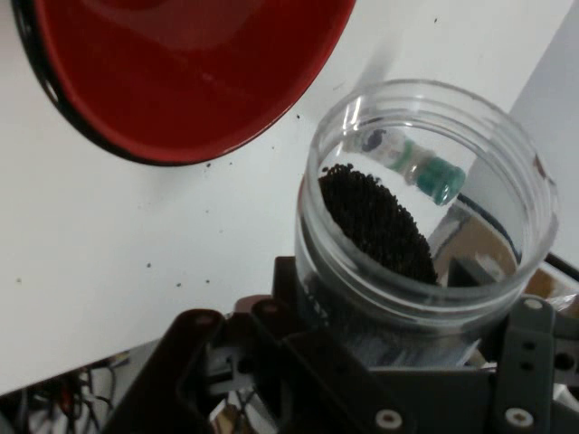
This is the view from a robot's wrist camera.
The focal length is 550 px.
How far away from the viewer does the surface at [370, 67] sit? Use centimeters. No need to be exact. 42 cm
At what distance from the camera does the surface at [46, 127] appear? Use centimeters. No need to be exact. 24 cm
How much more distant than the surface at [122, 121] is the surface at [30, 249]? Use centimeters. No need to be exact. 7 cm
Give the depth of the red bowl at [182, 73] relative to the camera. Use centimeters. No need to be exact. 24 cm
What's the spatial distance between the surface at [539, 391] and the red bowl at [182, 73]? Use centimeters. No need to be exact. 19 cm
